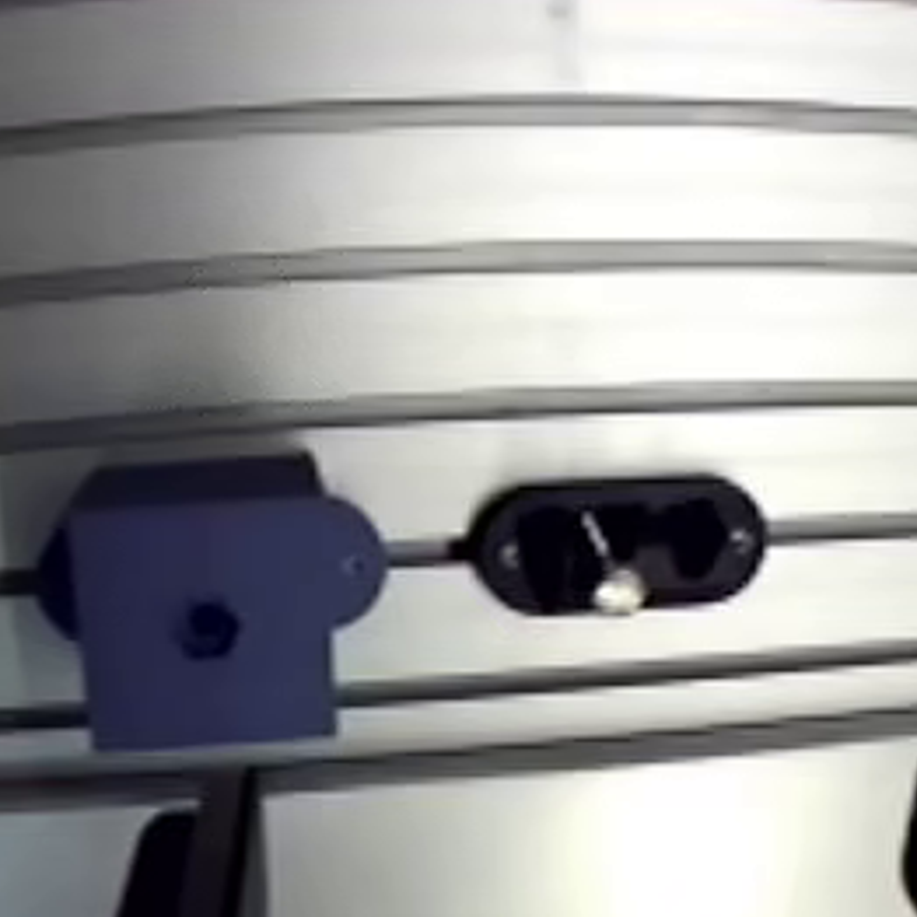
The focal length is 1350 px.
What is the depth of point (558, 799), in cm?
48.4
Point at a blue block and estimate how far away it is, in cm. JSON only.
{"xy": [204, 607], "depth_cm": 39.8}
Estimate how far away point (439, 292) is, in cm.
43.6
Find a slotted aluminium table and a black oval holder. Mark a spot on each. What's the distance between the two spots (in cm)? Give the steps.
Slotted aluminium table: at (278, 183), depth ≈ 42.1 cm
Black oval holder: at (621, 547), depth ≈ 43.6 cm
Offset across the image ≈ 16.3 cm
Depth offset = 43.6 - 42.1 = 1.5 cm
Total distance = sqrt(offset across the image^2 + depth offset^2) = sqrt(16.3^2 + 1.5^2) = 16.4 cm
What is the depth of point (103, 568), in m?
0.385
